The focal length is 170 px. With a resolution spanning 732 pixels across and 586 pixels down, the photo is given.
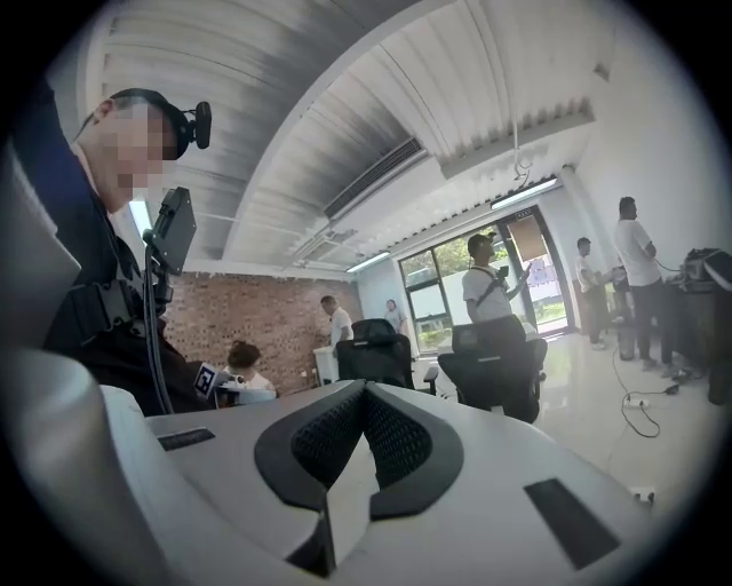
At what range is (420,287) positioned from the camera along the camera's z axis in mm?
5221

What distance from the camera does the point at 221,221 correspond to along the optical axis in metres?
2.47

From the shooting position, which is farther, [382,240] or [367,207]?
[382,240]

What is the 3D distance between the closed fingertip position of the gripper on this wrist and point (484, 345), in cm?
102.2

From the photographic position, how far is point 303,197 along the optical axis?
260.0 centimetres

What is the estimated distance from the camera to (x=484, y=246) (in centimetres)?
153.6

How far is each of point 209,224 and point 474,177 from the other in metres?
5.06

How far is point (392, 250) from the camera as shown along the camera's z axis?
17.386 feet

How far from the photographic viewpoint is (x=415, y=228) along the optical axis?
4456 mm

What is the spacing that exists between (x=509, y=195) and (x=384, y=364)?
147.14 inches

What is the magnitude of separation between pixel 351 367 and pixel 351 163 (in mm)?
2549

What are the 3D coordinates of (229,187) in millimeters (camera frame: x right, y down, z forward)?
(-1940, -1479, 1921)

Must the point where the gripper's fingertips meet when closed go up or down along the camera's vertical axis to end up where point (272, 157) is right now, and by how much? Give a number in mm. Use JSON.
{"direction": "up", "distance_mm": 1524}

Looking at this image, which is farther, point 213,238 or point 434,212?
point 434,212

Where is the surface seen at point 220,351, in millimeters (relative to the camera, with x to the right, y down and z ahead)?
(-2882, 1269, 2794)

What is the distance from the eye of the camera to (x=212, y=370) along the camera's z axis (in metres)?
0.29

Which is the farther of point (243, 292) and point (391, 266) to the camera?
point (391, 266)

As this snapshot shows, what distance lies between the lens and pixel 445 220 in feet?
13.99

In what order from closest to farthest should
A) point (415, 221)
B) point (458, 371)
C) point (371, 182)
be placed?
1. point (458, 371)
2. point (371, 182)
3. point (415, 221)

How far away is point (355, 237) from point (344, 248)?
0.55 m

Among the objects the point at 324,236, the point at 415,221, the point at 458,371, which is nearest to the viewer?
the point at 458,371

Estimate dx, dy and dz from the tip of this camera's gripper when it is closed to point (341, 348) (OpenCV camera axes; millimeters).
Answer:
(-174, 442, 1284)

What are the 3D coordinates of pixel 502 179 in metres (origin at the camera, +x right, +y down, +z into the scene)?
(2.938, -2.318, 2.691)

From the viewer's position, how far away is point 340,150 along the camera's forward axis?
1888mm

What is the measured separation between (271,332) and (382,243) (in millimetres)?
3848

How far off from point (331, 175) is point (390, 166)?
0.92m

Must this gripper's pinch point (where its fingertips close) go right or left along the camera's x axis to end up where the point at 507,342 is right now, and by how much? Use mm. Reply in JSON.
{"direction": "right", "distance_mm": 772}
